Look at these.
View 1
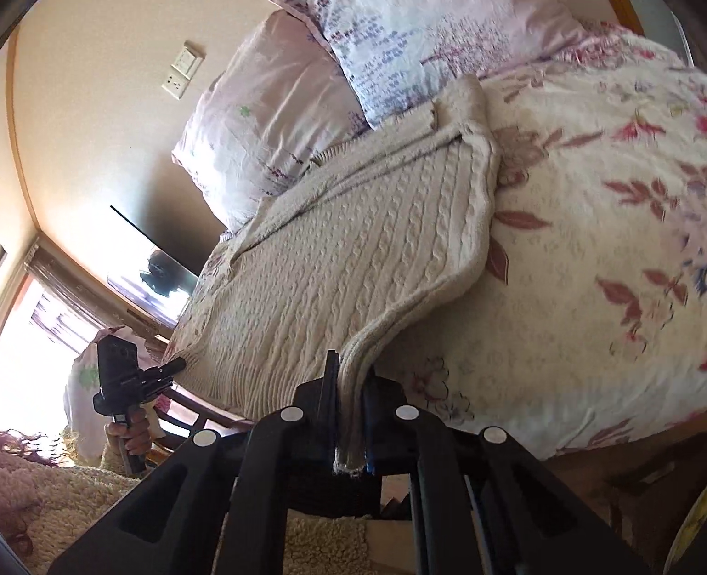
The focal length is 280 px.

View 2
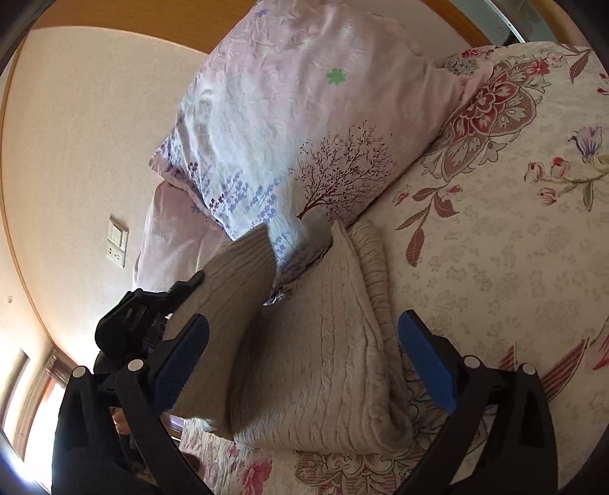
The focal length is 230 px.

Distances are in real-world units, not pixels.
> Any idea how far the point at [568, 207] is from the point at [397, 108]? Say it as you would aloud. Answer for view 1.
Thirty-six centimetres.
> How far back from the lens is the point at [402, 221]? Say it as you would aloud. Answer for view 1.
Twenty-one centimetres.
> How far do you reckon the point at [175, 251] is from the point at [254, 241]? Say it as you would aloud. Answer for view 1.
Seventy-nine centimetres.
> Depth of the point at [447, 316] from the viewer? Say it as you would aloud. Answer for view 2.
Eleven centimetres.
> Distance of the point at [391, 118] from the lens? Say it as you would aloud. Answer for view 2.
Twenty centimetres.
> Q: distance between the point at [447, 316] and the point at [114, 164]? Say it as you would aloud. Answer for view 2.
Seventy centimetres.
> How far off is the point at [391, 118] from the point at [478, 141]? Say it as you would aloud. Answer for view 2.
Nine centimetres.
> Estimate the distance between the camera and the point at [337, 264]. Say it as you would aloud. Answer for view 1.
Twenty-four centimetres.
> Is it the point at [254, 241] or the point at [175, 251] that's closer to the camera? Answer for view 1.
The point at [254, 241].
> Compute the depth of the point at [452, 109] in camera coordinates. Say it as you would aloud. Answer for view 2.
Eighteen centimetres.
